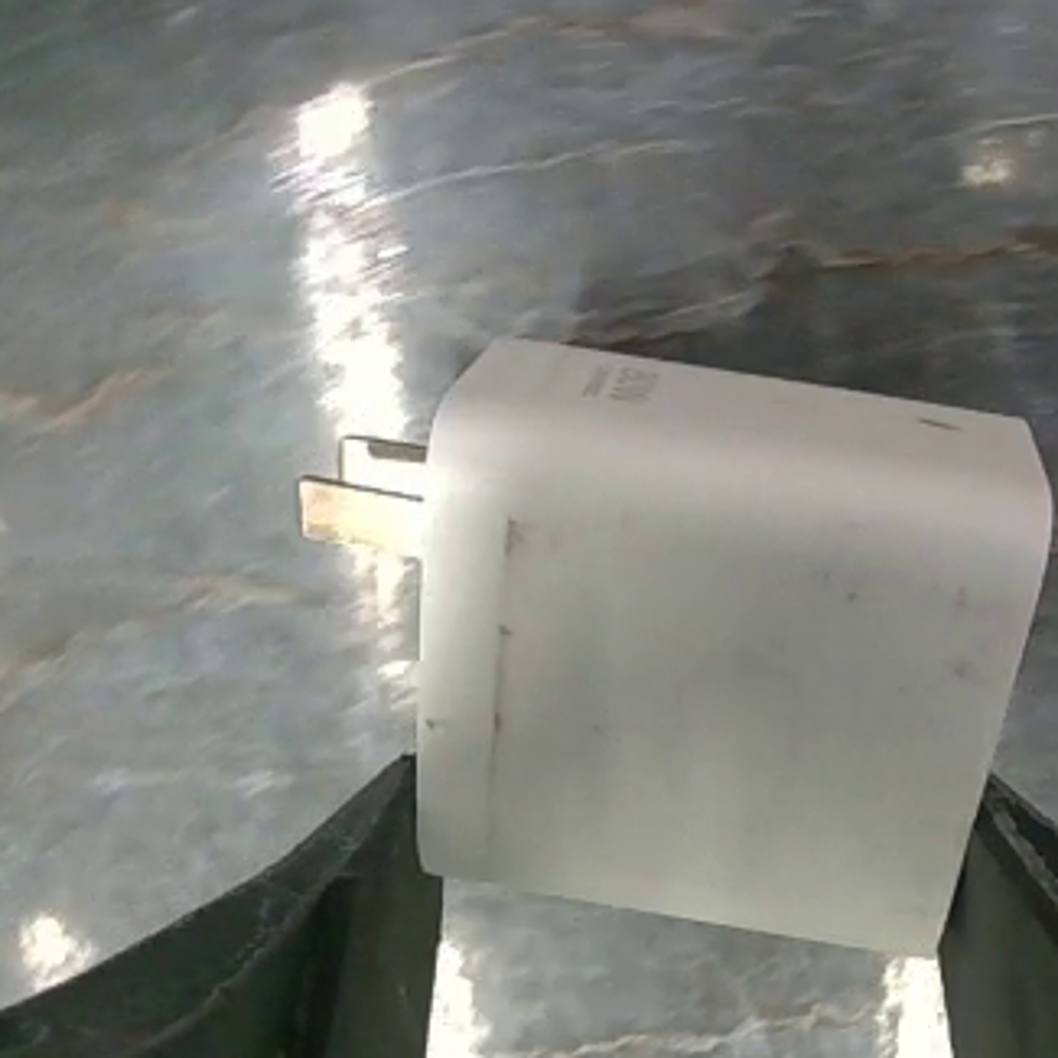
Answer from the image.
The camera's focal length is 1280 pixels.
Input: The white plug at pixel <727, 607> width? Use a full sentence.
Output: Width-wise, the white plug at pixel <727, 607> comes in at 2.2in.
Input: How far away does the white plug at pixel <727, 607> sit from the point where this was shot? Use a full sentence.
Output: In camera coordinates, the white plug at pixel <727, 607> has a depth of 4.6in.
